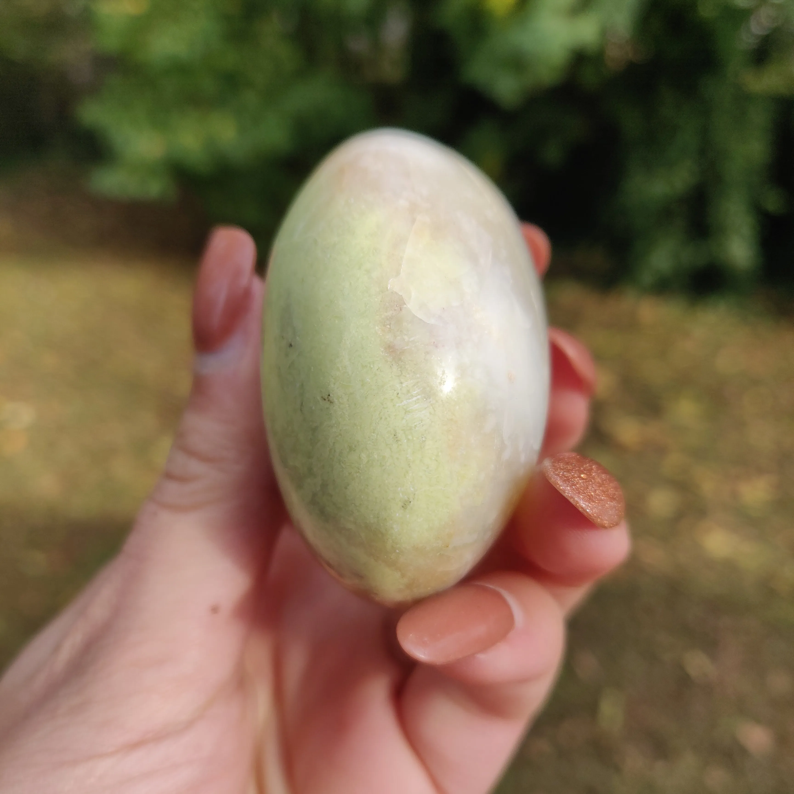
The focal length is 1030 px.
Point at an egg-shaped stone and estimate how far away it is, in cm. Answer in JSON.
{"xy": [402, 364], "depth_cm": 13.8}
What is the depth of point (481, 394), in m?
0.142
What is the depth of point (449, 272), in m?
0.143
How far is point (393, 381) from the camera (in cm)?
13.8
